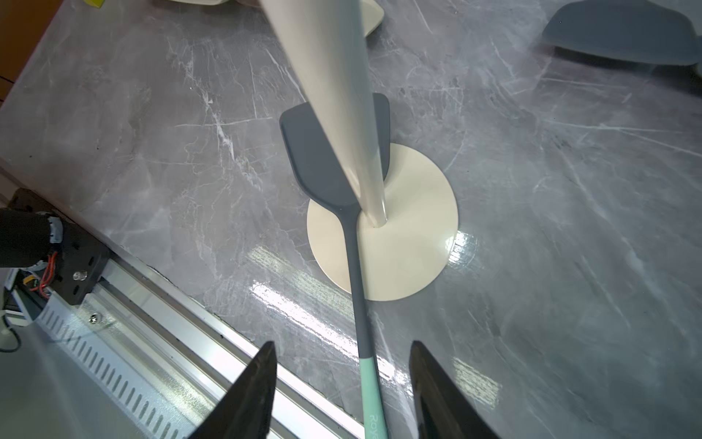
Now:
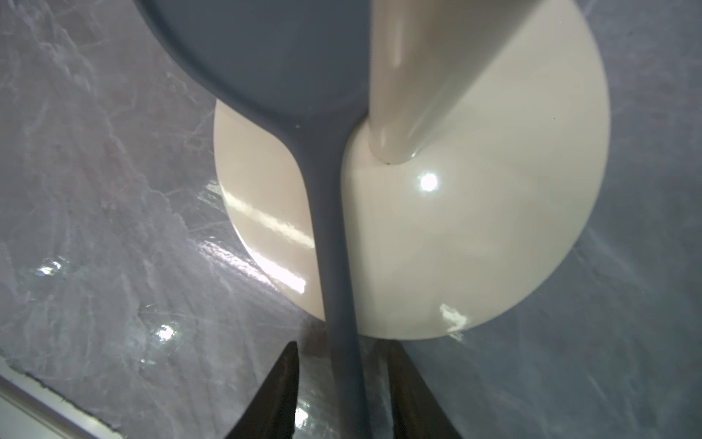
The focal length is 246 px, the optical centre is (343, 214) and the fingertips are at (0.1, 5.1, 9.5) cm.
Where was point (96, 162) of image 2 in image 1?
[258, 218]
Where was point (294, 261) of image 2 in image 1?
[341, 277]
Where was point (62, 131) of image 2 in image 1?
[246, 205]
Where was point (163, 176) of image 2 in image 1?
[286, 224]
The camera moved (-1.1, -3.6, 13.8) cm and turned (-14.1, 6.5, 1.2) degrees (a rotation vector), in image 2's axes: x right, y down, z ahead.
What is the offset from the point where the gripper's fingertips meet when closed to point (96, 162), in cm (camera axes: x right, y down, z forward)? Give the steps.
In image 1: (258, 218)
Lens distortion: small
Without the rotation = (258, 218) rotated by (14.1, -6.5, -1.2) degrees = (222, 157)
Parallax in x = 222 - 96 = 126 px
Pixels from centre = 222 - 343 = -121 px
Depth = (focal length * move right - pixels from centre * move ahead) / parallax = (246 * (-1.1) - (-121) * 13.8) / 126 = (-270.6 - (-1669.8)) / 126 = 1399.2 / 126 = 11.1 cm
Right of the camera: about -11.2 cm
Down from the camera: about -2.2 cm
Offset = (right, down, depth) - fingertips = (-11.2, -2.2, 11.1) - (0.1, 5.1, 9.5) = (-11.3, -7.3, 1.6) cm
Between the fingers? no
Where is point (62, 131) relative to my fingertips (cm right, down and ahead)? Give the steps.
In image 1: (246, 205)
Lens distortion: small
Without the rotation = (246, 205) rotated by (14.1, -6.5, -1.2) degrees = (206, 143)
Parallax in x = 206 - 62 = 144 px
Pixels from centre = 206 - 343 = -137 px
Depth = (focal length * move right - pixels from centre * move ahead) / parallax = (246 * (-1.1) - (-137) * 13.8) / 144 = (-270.6 - (-1890.6)) / 144 = 1620 / 144 = 11.2 cm
Right of the camera: about -12.8 cm
Down from the camera: about -3.5 cm
Offset = (right, down, depth) - fingertips = (-12.8, -3.5, 11.2) - (0.1, 5.1, 9.5) = (-12.9, -8.6, 1.7) cm
Between the fingers? no
